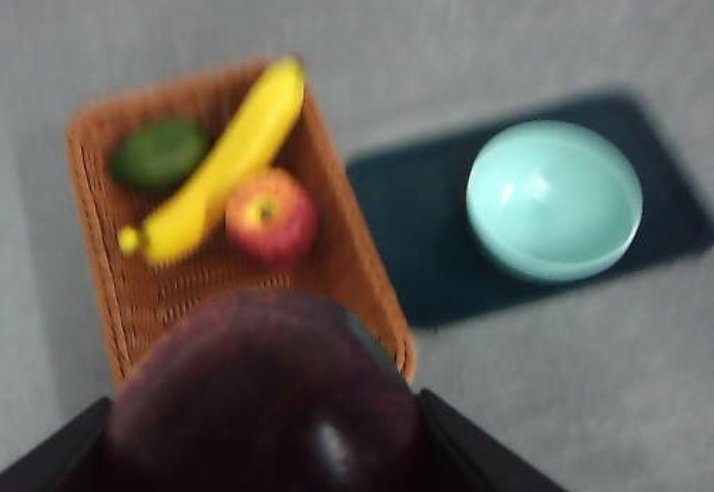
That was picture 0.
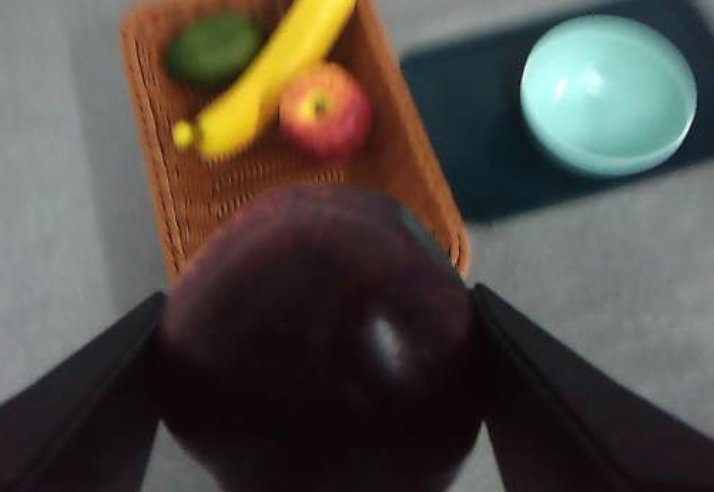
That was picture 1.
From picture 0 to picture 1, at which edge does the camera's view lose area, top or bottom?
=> top
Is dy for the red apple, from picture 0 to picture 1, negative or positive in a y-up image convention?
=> positive
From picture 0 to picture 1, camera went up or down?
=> down
